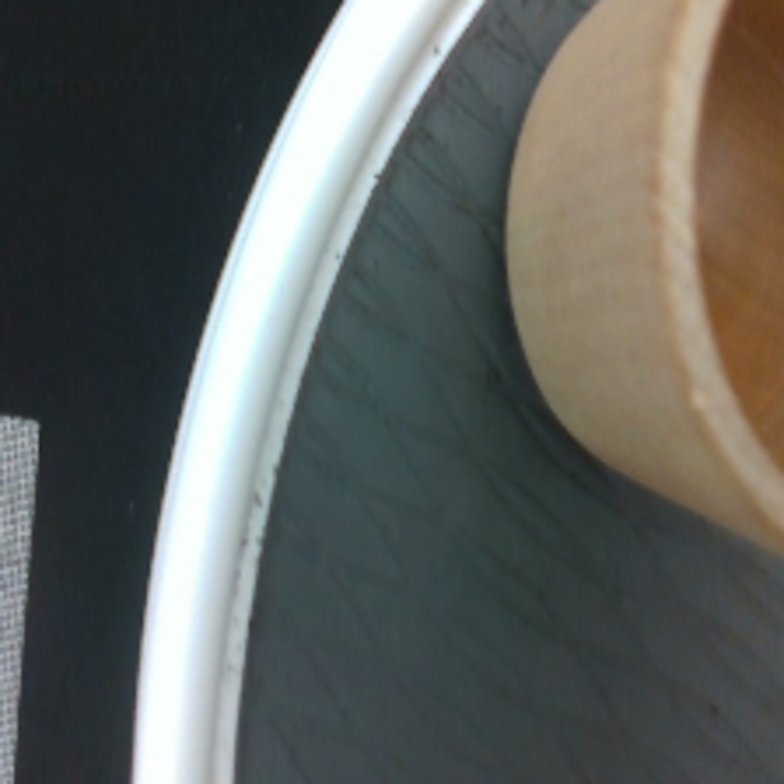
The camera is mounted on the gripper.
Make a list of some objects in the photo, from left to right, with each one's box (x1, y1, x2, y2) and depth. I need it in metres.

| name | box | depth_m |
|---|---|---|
| gray woven cloth | [0, 416, 38, 784] | 0.316 |
| round tray with white rim | [133, 0, 784, 784] | 0.157 |
| wooden bowl | [508, 0, 784, 550] | 0.095 |

